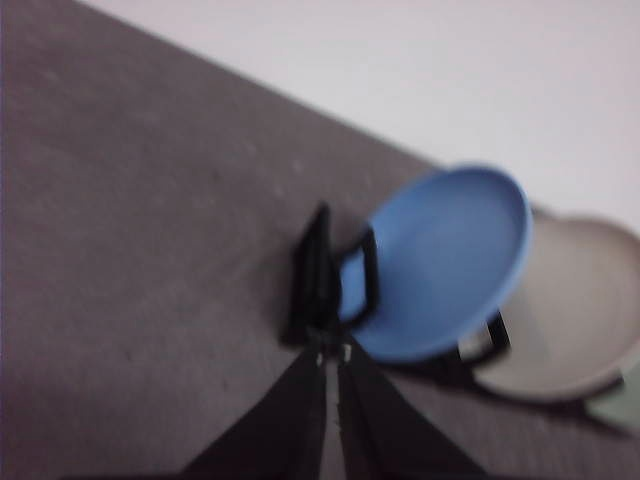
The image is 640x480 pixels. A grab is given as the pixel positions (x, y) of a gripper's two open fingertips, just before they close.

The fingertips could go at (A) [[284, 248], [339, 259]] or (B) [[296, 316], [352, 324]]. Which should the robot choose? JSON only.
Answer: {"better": "A", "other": "off_balance"}

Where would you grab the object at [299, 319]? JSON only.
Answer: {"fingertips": [[279, 257], [341, 270]]}

